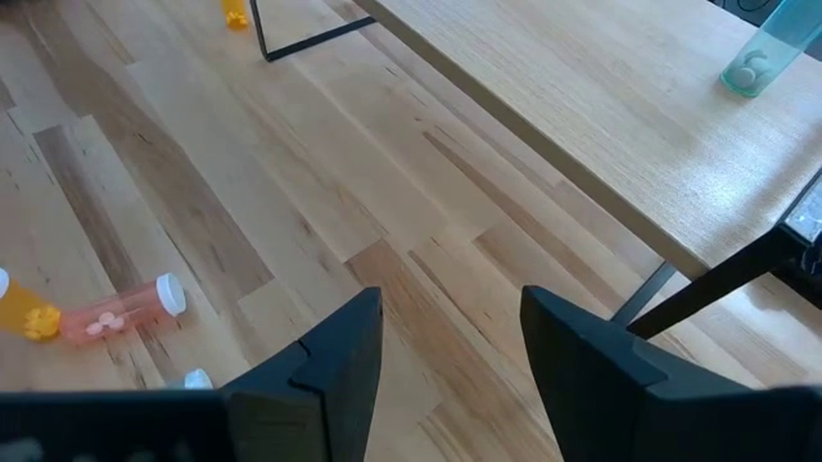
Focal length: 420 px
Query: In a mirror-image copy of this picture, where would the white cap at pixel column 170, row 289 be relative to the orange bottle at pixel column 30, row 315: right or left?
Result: Left
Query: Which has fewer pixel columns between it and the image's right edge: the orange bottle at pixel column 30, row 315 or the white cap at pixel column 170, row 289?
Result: The white cap
